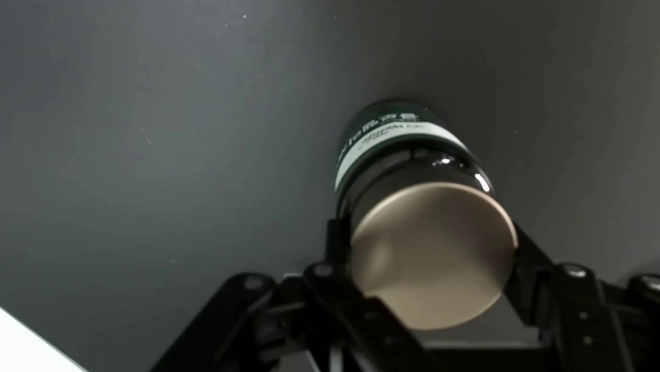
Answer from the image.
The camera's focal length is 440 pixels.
dist the spot at pixel (256, 91) to the bottle at (399, 135), in inches? -> 3.8 inches
Depth reading at the bottle at (399, 135), in inches? -> 7.0 inches
Ranking the spot at pixel (389, 198) and the spot at pixel (256, 91) by distance from the camera, which comes out farther? -> the spot at pixel (256, 91)
Looking at this photo, what's the depth of the spot at pixel (16, 250), in inches? -> 11.3 inches
What depth does the camera see the spot at pixel (508, 90) at, in inches? -> 9.3 inches
Tell me how far into the scene the spot at pixel (262, 123) sits, measured from the camera. (Unit: inches) -> 9.7 inches
Depth of the spot at pixel (482, 102) from the viewer, in inches? -> 9.4 inches
How far away does the spot at pixel (365, 113) sit from the point where this was shot, in inches? -> 9.2 inches
